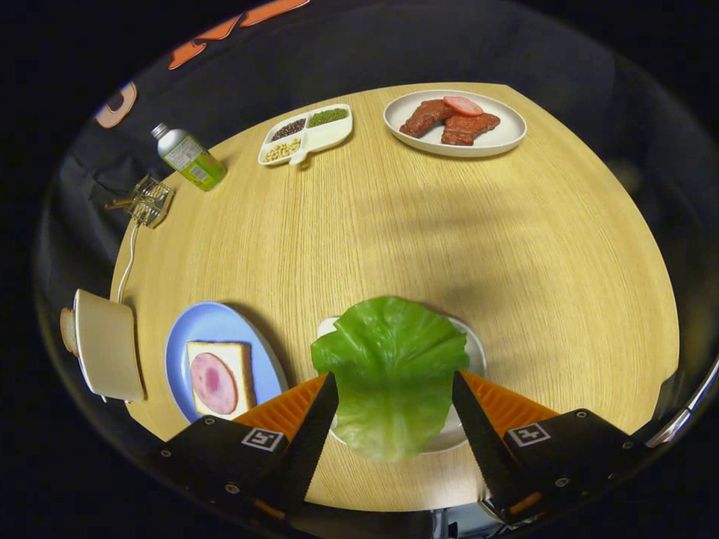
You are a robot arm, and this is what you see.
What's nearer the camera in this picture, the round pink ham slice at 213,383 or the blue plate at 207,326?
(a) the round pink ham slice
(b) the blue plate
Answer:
a
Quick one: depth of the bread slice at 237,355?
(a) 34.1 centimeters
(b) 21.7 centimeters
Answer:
b
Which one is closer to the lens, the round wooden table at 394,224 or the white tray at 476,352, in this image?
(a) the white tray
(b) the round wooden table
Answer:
a
